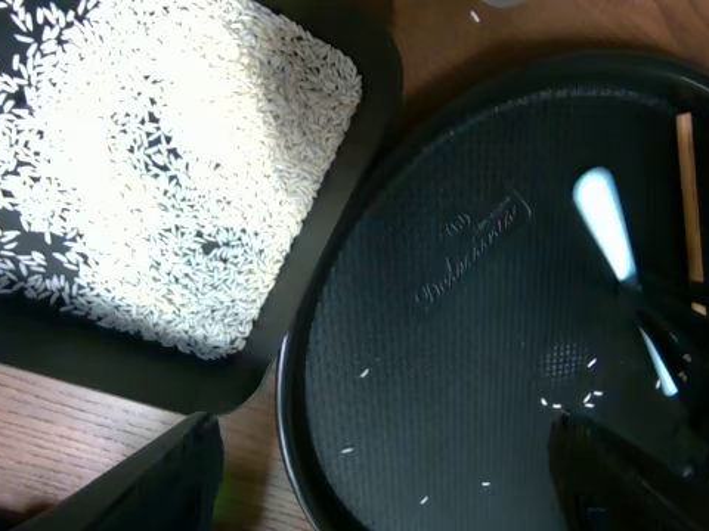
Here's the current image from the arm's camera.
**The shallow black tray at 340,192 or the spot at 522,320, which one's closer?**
shallow black tray at 340,192

